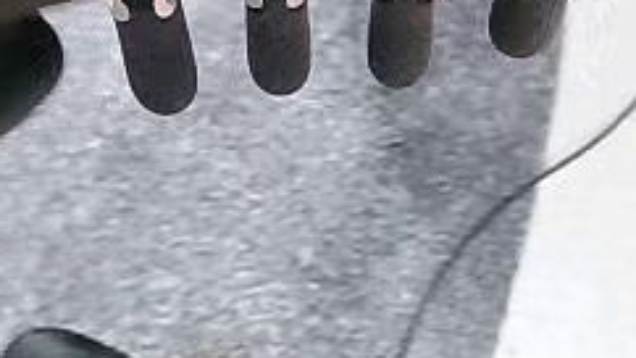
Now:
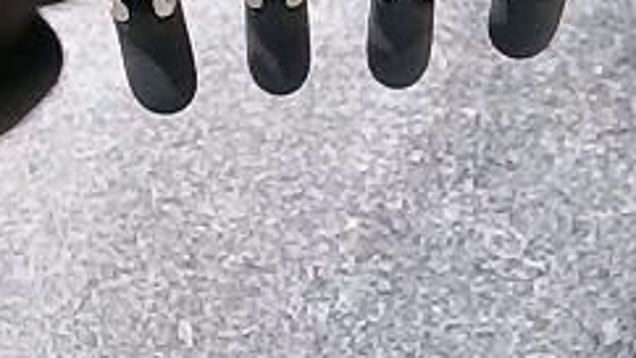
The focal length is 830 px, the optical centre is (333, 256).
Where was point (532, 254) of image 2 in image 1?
[252, 187]
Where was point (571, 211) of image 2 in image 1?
[288, 155]
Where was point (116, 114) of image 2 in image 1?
out of view
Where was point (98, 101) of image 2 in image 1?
out of view
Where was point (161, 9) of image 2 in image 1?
on the gripper
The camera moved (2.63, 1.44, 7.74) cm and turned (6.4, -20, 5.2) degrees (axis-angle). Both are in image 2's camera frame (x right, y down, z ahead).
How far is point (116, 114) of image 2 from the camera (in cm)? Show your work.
In image 1: out of view, so can't triangulate
Depth ≈ 65.6 cm
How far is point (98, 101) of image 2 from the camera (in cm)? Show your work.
In image 1: out of view, so can't triangulate
Depth ≈ 66.1 cm
